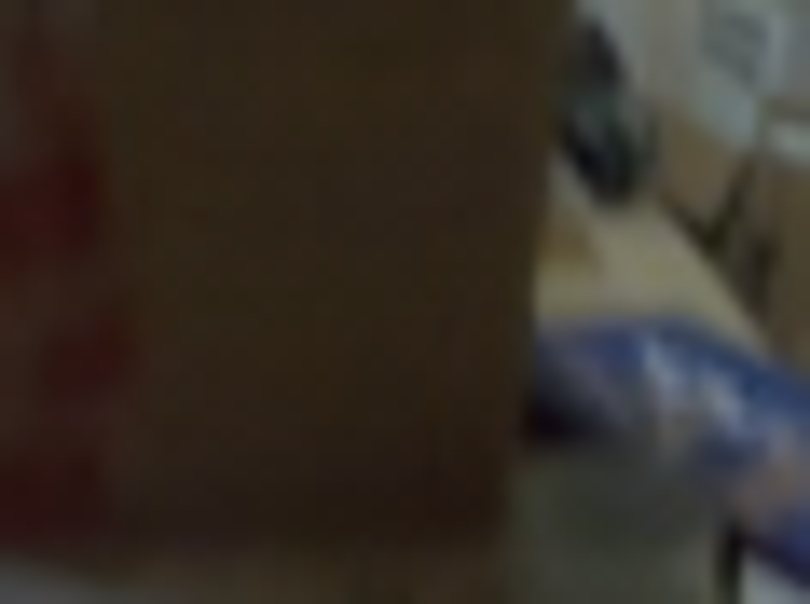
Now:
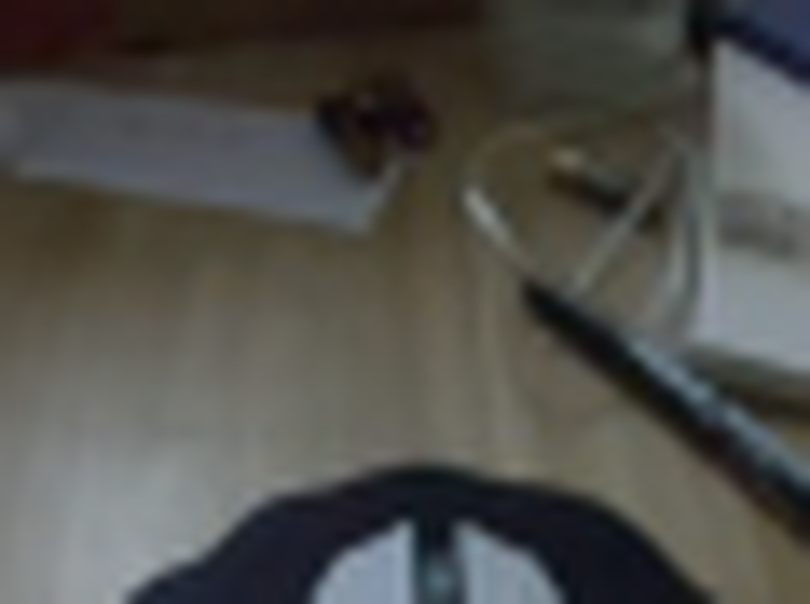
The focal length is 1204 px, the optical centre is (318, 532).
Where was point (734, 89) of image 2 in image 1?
out of view
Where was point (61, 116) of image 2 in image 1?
out of view
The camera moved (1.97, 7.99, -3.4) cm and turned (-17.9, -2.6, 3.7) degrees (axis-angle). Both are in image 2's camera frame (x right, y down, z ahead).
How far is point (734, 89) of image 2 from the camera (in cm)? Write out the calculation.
Match in image 1: out of view, so can't triangulate
Depth by eye ~ 50.2 cm
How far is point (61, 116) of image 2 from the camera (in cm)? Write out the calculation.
Match in image 1: out of view, so can't triangulate
Depth by eye ~ 52.4 cm
